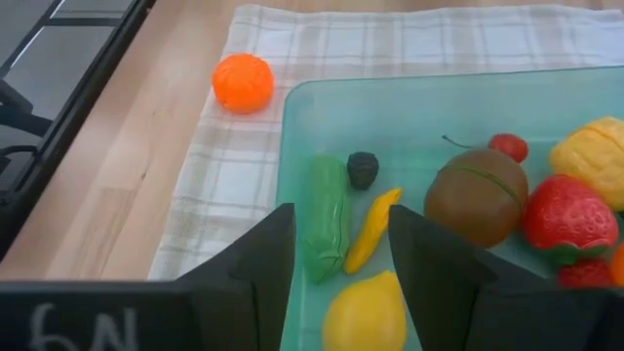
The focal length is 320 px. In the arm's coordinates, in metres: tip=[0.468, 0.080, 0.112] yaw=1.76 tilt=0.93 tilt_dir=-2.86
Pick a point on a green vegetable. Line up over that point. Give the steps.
Green vegetable: pixel (326, 239)
Spot straight below the gripper: (347, 283)
Offset right in the picture ≈ -0.011 m
Offset up in the picture ≈ 0.027 m
Picture right, in the arm's axes = (cos(yaw), sin(yaw)) = (cos(1.76), sin(1.76)) = (-0.188, 0.982)
Picture up, in the arm's axes = (-sin(yaw), cos(yaw)) = (-0.982, -0.188)
Move = offset right · picture right + offset up · picture up = -0.011 · (-0.188, 0.982) + 0.027 · (-0.982, -0.188) = (-0.024, -0.016) m
Target = tip + move = (0.468, 0.080) + (-0.024, -0.016) = (0.444, 0.064) m
Distance to move = √((-0.024)² + (-0.016)²) = 0.029 m
Lined up before the move (within 0.02 m)? 0.029 ≥ 0.02, so no
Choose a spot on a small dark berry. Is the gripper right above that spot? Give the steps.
Small dark berry: pixel (363, 165)
Spot straight below the gripper: (347, 283)
Offset right in the picture ≈ 0.015 m
Offset up in the picture ≈ 0.081 m
Picture right, in the arm's axes = (cos(yaw), sin(yaw)) = (cos(1.76), sin(1.76)) = (-0.188, 0.982)
Picture up, in the arm's axes = (-sin(yaw), cos(yaw)) = (-0.982, -0.188)
Move = offset right · picture right + offset up · picture up = 0.015 · (-0.188, 0.982) + 0.081 · (-0.982, -0.188) = (-0.082, 0.000) m
Target = tip + move = (0.468, 0.080) + (-0.082, 0.000) = (0.386, 0.080) m
Distance to move = √((-0.082)² + 0.000²) = 0.082 m
Lined up (within 0.02 m)? 0.082 ≥ 0.02, so no
